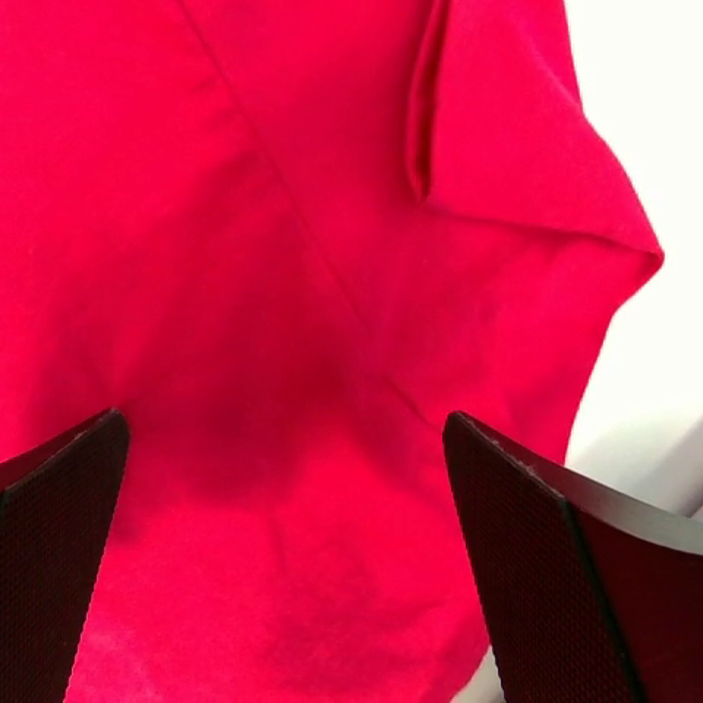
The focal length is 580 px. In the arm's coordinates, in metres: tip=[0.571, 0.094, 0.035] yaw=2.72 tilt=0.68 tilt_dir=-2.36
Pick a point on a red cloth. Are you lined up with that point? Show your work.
Red cloth: at (298, 230)
Going straight down, the gripper lands at: (270, 405)
Gap right in the picture ≈ 0.007 m
Gap up in the picture ≈ 0.047 m
Picture right, in the arm's axes = (cos(yaw), sin(yaw)) = (cos(2.72), sin(2.72)) = (-0.912, 0.409)
Picture up, in the arm's axes = (-sin(yaw), cos(yaw)) = (-0.409, -0.912)
Move = gap right × picture right + gap up × picture up = 0.007 × (-0.912, 0.409) + 0.047 × (-0.409, -0.912) = (-0.026, -0.040) m
New position = tip + move = (0.571, 0.094) + (-0.026, -0.040) = (0.545, 0.054) m
Distance to move = √((-0.026)² + (-0.040)²) = 0.048 m
Lined up (within 0.02 m)? 0.048 ≥ 0.02, so no
